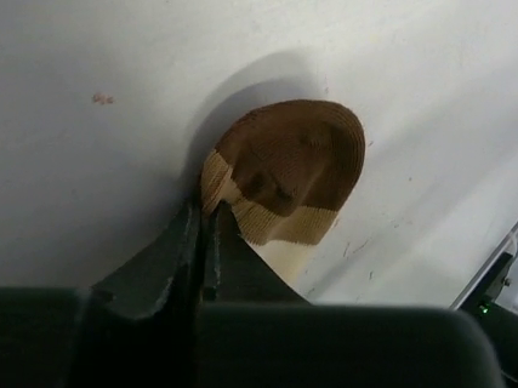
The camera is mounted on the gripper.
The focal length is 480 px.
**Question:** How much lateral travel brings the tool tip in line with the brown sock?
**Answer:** Right 2.6 cm.

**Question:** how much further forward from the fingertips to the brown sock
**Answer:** 1.9 cm.

